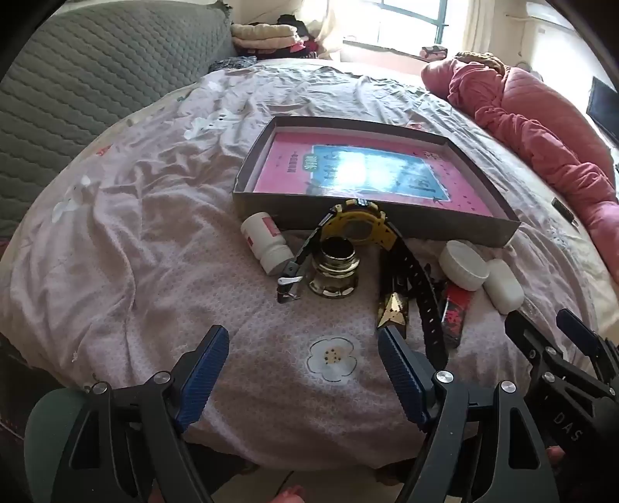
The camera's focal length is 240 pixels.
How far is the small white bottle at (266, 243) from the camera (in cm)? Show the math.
Real span ~ 2.5 cm
Edges: (253, 252), (281, 234)
Span in the image = sqrt((281 - 253)**2 + (252 - 234)**2) = 33 px
Depth = focal length * real span / span in the image = 240 * 2.5 / 33 = 18.2 cm
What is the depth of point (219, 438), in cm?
11.9
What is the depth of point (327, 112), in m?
0.428
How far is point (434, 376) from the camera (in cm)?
6.9
